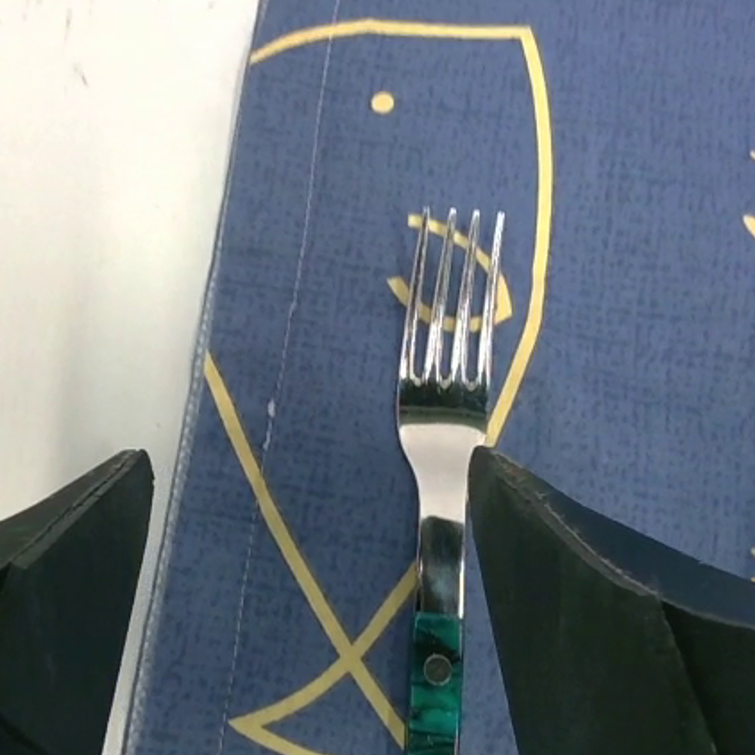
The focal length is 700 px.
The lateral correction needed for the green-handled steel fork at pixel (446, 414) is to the right.
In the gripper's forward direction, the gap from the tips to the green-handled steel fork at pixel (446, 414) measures 3 centimetres.
